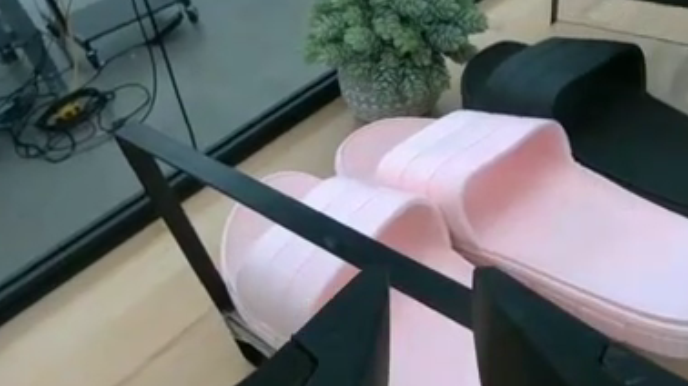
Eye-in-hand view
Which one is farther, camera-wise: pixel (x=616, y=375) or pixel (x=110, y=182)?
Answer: Pixel (x=110, y=182)
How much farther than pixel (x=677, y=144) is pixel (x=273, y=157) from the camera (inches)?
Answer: Approximately 7.3 inches
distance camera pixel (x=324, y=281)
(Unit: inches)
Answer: Approximately 10.7 inches
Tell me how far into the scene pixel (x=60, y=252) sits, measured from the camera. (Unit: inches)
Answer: Approximately 18.1 inches
